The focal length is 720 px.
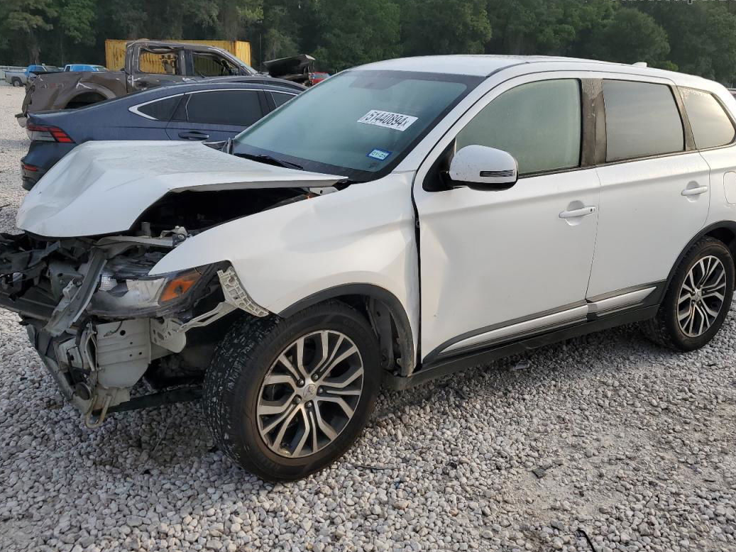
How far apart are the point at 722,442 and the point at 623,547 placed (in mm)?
1208

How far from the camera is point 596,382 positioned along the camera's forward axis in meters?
4.44

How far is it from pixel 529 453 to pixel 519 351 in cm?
59

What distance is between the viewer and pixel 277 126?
4.22 m

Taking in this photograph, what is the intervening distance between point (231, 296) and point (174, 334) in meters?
0.29

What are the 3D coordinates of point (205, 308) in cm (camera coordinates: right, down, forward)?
(-66, 13, 293)

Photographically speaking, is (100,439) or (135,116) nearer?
(100,439)

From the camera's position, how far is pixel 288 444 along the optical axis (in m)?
3.22

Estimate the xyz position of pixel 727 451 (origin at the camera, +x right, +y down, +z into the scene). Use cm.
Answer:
(186, 91, 366)

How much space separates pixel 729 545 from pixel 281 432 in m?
1.94

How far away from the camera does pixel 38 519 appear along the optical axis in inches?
118

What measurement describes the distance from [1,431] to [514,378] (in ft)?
9.41

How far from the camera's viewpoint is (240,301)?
2836 mm

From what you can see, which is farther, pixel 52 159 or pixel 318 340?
pixel 52 159

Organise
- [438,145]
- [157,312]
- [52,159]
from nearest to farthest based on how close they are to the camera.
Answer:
[157,312]
[438,145]
[52,159]

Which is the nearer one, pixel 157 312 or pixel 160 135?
pixel 157 312

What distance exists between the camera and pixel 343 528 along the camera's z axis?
300cm

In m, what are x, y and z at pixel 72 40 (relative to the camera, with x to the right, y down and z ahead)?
(-27.07, -21.53, 66.67)

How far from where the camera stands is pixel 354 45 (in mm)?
73570

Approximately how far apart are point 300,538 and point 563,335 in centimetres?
198

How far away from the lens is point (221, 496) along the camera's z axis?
3.17m

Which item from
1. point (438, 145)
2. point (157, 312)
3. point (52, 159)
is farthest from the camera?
point (52, 159)

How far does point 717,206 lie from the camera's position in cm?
459
